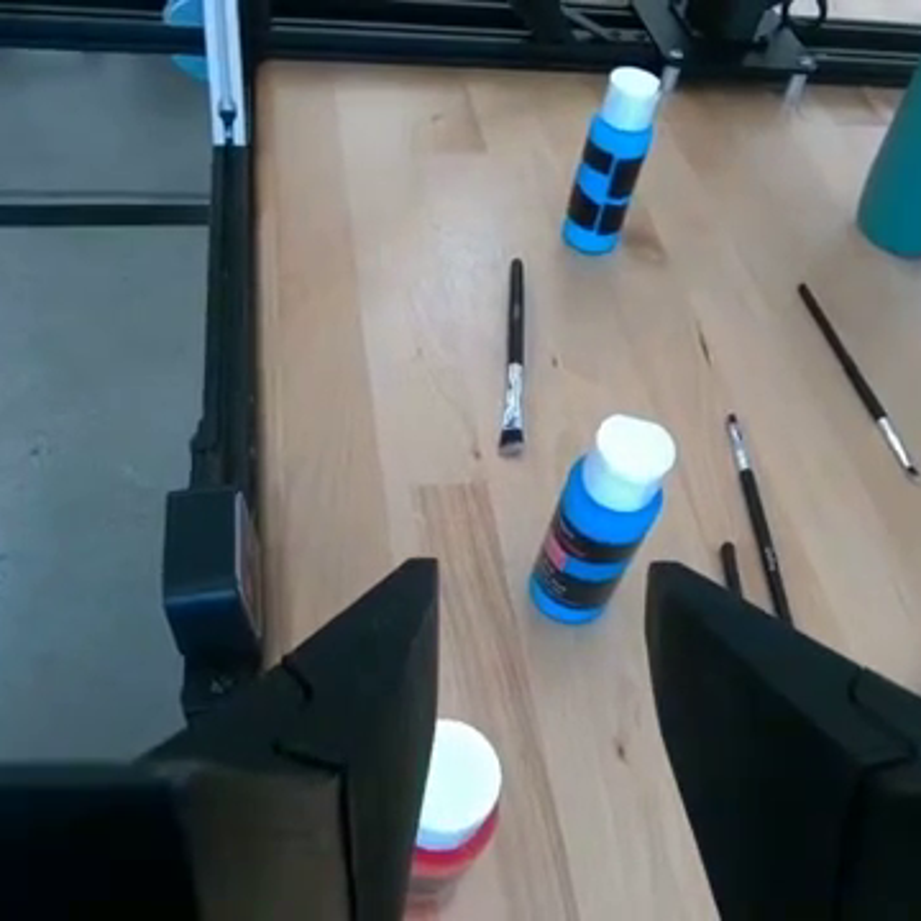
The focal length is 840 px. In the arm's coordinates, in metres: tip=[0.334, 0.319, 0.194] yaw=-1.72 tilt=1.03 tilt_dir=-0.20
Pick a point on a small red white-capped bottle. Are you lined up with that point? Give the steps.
Small red white-capped bottle: at (464, 768)
Going straight down, the gripper lands at: (477, 821)
Offset right in the picture ≈ -0.004 m
Offset up in the picture ≈ 0.011 m
Picture right, in the arm's axes = (cos(yaw), sin(yaw)) = (cos(-1.72), sin(-1.72)) = (-0.149, -0.989)
Picture up, in the arm's axes = (-sin(yaw), cos(yaw)) = (0.989, -0.149)
Move = offset right × picture right + offset up × picture up = -0.004 × (-0.149, -0.989) + 0.011 × (0.989, -0.149) = (0.011, 0.002) m
Target = tip + move = (0.334, 0.319) + (0.011, 0.002) = (0.345, 0.321) m
Length of the move = √(0.011² + 0.002²) = 0.011 m
Lined up (within 0.02 m)? 0.011 < 0.02, so yes
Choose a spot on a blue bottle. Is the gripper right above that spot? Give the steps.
Blue bottle: at (607, 512)
Going straight down, the gripper lands at: (477, 821)
Offset right in the picture ≈ 0.047 m
Offset up in the picture ≈ 0.106 m
Picture right, in the arm's axes = (cos(yaw), sin(yaw)) = (cos(-1.72), sin(-1.72)) = (-0.149, -0.989)
Picture up, in the arm's axes = (-sin(yaw), cos(yaw)) = (0.989, -0.149)
Move = offset right × picture right + offset up × picture up = 0.047 × (-0.149, -0.989) + 0.106 × (0.989, -0.149) = (0.098, -0.062) m
Target = tip + move = (0.334, 0.319) + (0.098, -0.062) = (0.432, 0.257) m
Length of the move = √(0.098² + (-0.062)²) = 0.116 m
Lined up (within 0.02 m)? 0.116 ≥ 0.02, so no
